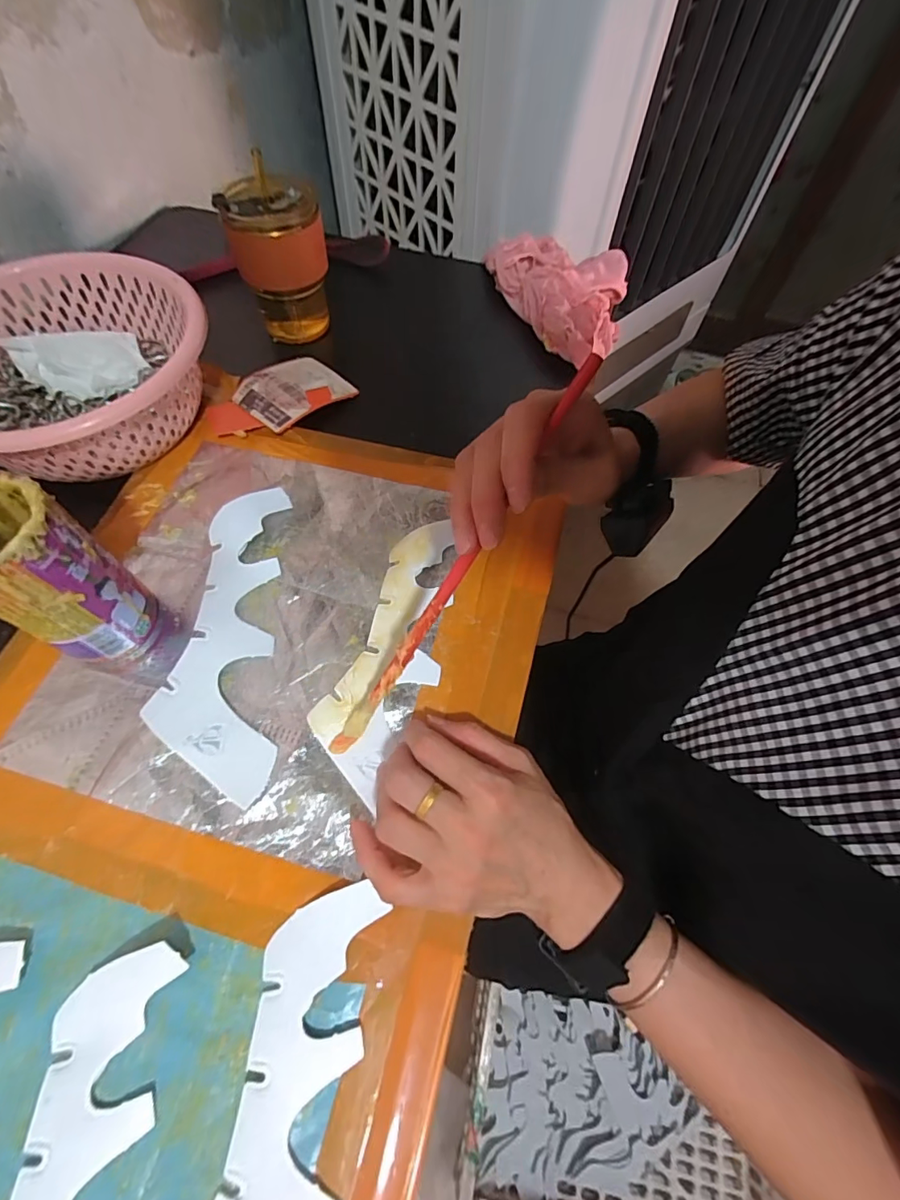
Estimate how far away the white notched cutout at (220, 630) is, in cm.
33.6
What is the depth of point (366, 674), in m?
0.34
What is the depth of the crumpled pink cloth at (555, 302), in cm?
53.0
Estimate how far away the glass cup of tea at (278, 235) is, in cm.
47.1
